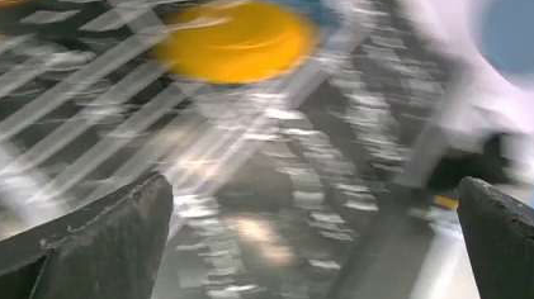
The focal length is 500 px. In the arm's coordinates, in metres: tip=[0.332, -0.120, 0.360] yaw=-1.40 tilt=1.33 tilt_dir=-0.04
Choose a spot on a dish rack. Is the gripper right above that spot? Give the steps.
Dish rack: pixel (33, 126)
Spot straight below the gripper: (34, 263)
Gap right in the image ≈ -0.023 m
Gap up in the image ≈ 0.112 m
Image right, in the arm's axes = (cos(yaw), sin(yaw)) = (cos(-1.40), sin(-1.40)) = (0.170, -0.985)
Image up, in the arm's axes = (-sin(yaw), cos(yaw)) = (0.985, 0.170)
Move = gap right · image right + gap up · image up = -0.023 · (0.170, -0.985) + 0.112 · (0.985, 0.170) = (0.106, 0.042) m
New position = tip + move = (0.332, -0.120) + (0.106, 0.042) = (0.438, -0.078) m
Length of the move = √(0.106² + 0.042²) = 0.114 m
Lined up (within 0.02 m)? 0.114 ≥ 0.02, so no
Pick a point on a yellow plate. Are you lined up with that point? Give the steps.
Yellow plate: pixel (247, 41)
Spot straight below the gripper: (34, 263)
Gap right in the image ≈ 0.123 m
Gap up in the image ≈ 0.209 m
Image right, in the arm's axes = (cos(yaw), sin(yaw)) = (cos(-1.40), sin(-1.40)) = (0.170, -0.985)
Image up, in the arm's axes = (-sin(yaw), cos(yaw)) = (0.985, 0.170)
Move = gap right · image right + gap up · image up = 0.123 · (0.170, -0.985) + 0.209 · (0.985, 0.170) = (0.227, -0.086) m
New position = tip + move = (0.332, -0.120) + (0.227, -0.086) = (0.559, -0.206) m
Length of the move = √(0.227² + (-0.086)²) = 0.243 m
Lined up (within 0.02 m)? 0.243 ≥ 0.02, so no
